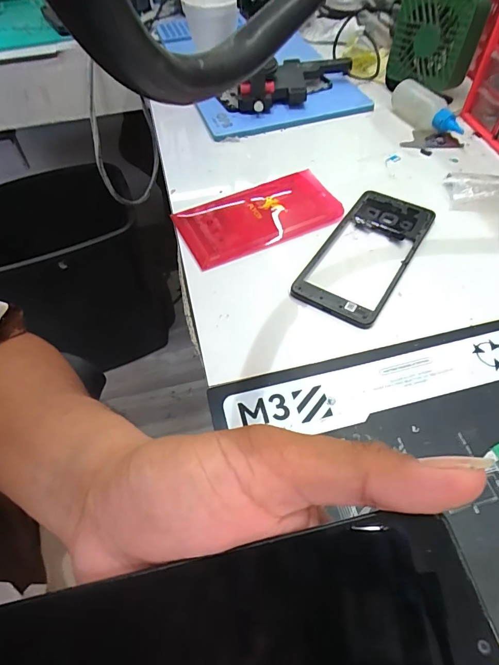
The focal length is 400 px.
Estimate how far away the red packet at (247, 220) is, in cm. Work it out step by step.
Edges: (186, 244), (330, 193)
Physical size ≈ 15.6 cm
Size in pixels = √((330 − 186)² + (244 − 193)²) = 153 px
Depth = focal length × physical size ÷ size in pixels = 400 × 15.6 ÷ 153 = 40.8 cm
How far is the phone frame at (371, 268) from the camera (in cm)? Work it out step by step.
Edges: (395, 198), (326, 313)
Physical size ≈ 12.5 cm
Size in pixels = √((395 − 326)² + (313 − 198)²) = 134 px
Depth = focal length × physical size ÷ size in pixels = 400 × 12.5 ÷ 134 = 37.3 cm
